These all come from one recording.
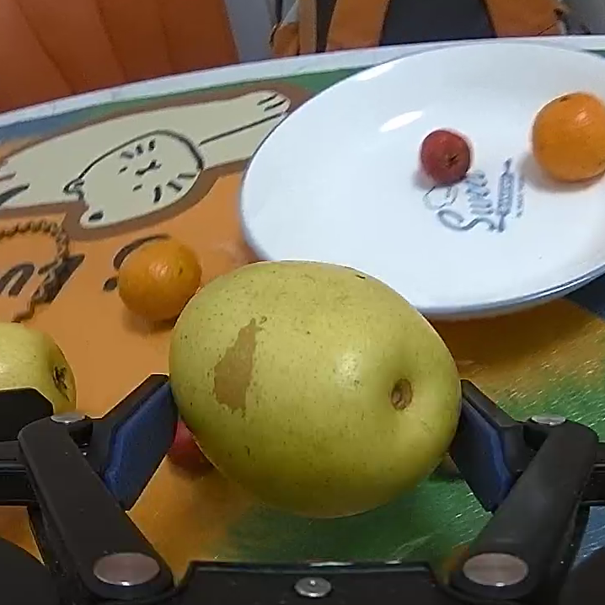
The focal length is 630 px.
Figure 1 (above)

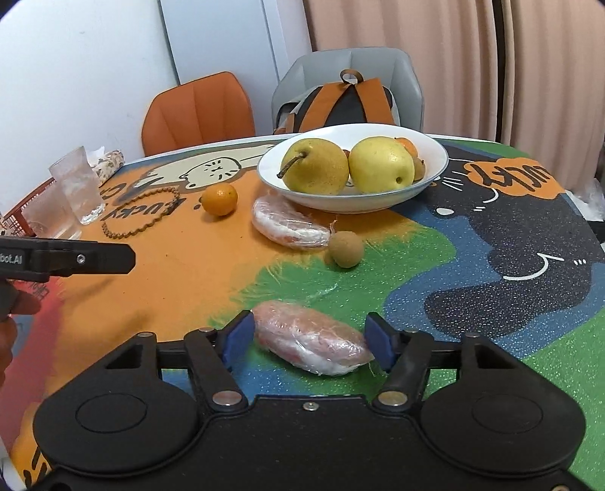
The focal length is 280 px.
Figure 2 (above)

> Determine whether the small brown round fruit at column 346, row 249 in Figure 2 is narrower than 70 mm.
yes
